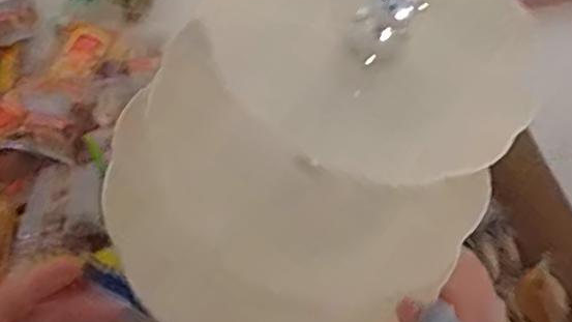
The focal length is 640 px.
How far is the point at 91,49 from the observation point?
660 millimetres

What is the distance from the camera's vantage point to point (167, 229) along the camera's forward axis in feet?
1.299

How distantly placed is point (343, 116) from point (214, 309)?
0.528 feet

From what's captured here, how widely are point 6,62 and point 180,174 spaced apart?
33.7 centimetres

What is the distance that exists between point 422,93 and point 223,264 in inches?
6.88

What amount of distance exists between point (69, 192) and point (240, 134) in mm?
241

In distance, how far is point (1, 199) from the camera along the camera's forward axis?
58.4 cm

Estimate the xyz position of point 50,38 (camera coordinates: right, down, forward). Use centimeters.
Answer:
(-24.3, -12.7, 65.6)

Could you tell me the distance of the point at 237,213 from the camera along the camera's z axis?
1.304 feet

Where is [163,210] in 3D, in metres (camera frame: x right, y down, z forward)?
(-0.074, 0.029, 0.394)

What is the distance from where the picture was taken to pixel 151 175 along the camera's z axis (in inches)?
15.34

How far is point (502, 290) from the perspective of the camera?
3.328ft

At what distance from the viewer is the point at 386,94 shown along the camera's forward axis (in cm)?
30.2

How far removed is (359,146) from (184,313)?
168 millimetres

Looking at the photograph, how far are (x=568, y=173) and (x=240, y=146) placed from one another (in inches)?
37.87

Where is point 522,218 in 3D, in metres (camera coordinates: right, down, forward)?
(0.369, 0.089, 0.995)

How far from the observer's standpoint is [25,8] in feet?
2.239

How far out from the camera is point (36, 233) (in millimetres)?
558
